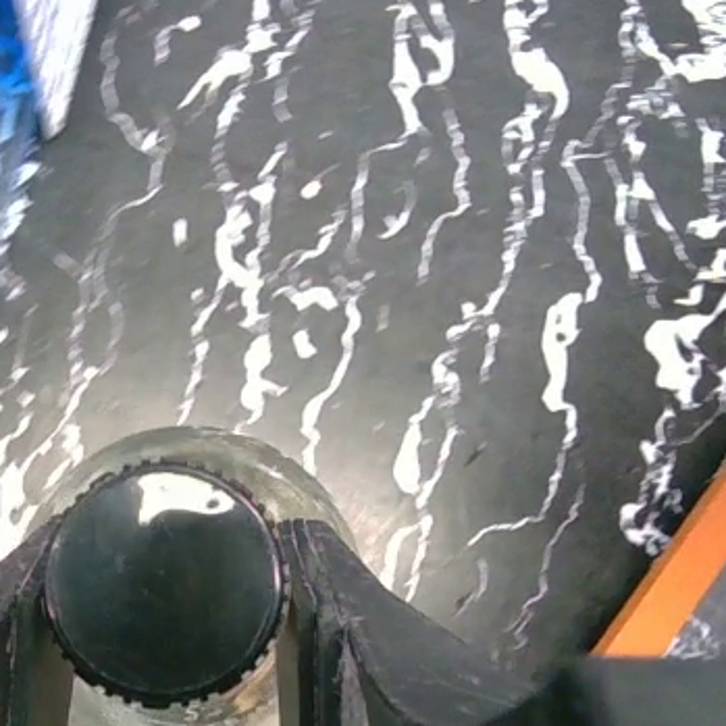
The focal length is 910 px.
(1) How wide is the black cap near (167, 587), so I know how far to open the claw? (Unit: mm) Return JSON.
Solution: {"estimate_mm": 28}
